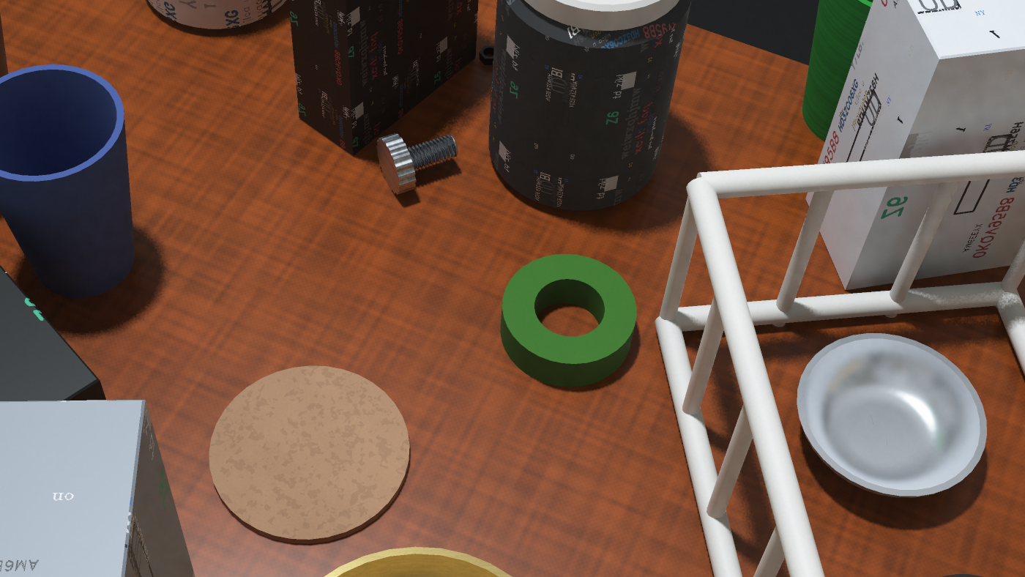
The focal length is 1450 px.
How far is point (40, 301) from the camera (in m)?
0.67
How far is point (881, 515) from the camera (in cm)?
62.4
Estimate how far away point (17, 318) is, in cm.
57.0
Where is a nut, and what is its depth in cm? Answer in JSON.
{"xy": [485, 52], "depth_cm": 77.2}
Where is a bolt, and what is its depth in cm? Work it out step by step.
Location: (411, 159)
Edge pixels: (381, 168), (455, 143)
Apparent span = sqrt((455 - 381)**2 + (168 - 143)**2) = 78 px
True span ~ 3.8 cm
Distance = focal length * true span / apparent span = 1450 * 3.8 / 78 = 70.6 cm
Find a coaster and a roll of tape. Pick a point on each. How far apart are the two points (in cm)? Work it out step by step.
Coaster: pixel (309, 454), depth ~ 62.1 cm
Roll of tape: pixel (557, 350), depth ~ 64.2 cm
Gap in the image plane ~ 11.6 cm
Depth gap = 64.2 - 62.1 = 2.1 cm
Distance = sqrt(gap in the image plane**2 + depth gap**2) = sqrt(11.6**2 + 2.1**2) = 11.8 cm
